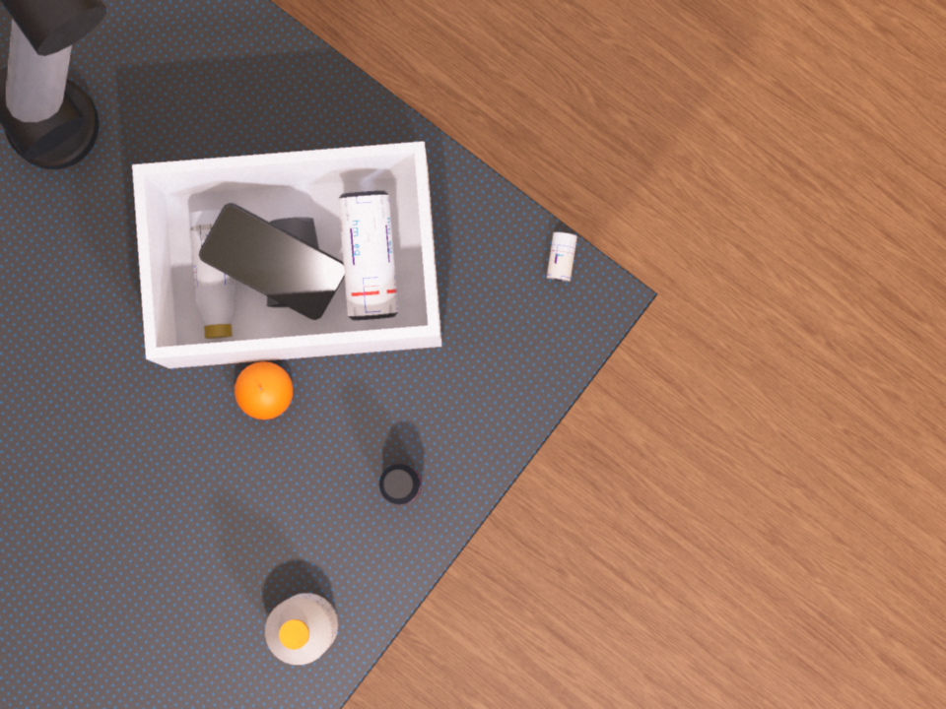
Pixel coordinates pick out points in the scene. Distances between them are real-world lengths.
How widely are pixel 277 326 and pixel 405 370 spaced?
0.149 m

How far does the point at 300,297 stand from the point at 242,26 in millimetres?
328

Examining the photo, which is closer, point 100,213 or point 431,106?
point 100,213

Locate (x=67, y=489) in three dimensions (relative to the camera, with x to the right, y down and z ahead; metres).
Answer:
(-0.443, 0.148, 2.411)

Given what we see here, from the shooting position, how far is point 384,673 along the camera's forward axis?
3.298 m

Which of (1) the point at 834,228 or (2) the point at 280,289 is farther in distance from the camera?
(1) the point at 834,228

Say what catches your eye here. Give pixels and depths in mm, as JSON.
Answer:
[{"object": "phone", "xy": [272, 261], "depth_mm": 2332}]

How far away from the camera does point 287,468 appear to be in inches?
94.97

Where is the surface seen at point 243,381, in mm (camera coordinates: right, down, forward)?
(-246, 29, 2367)

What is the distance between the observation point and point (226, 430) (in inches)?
95.07

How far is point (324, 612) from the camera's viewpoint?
7.483 ft

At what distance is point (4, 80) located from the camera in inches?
89.78

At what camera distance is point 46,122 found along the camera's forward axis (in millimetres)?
2277

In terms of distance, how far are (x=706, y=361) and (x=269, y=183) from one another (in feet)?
3.644

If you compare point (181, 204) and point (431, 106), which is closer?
point (181, 204)

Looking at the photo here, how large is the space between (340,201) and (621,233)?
108.9 centimetres

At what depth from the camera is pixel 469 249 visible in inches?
95.57

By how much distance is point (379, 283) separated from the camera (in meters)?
2.305
